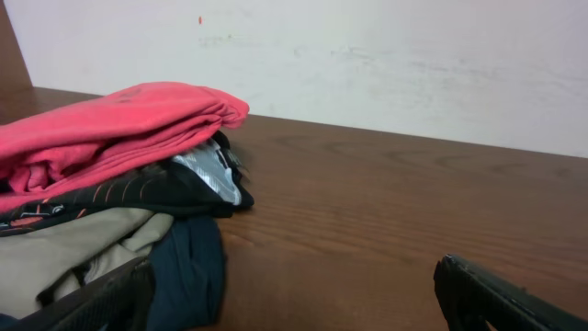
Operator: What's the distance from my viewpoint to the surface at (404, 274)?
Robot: About 0.307 m.
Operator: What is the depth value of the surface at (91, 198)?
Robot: About 0.237 m.
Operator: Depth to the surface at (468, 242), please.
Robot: About 0.360 m.
